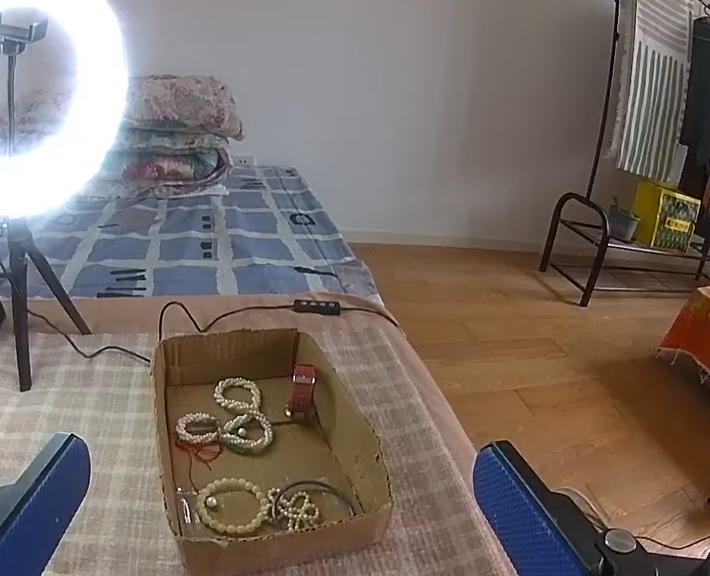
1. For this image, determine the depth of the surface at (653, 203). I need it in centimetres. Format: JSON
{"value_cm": 174}
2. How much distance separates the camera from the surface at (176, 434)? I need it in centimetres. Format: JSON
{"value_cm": 41}
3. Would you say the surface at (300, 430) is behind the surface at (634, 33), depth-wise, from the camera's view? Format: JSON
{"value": false}
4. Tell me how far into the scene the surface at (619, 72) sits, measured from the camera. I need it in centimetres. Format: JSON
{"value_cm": 150}
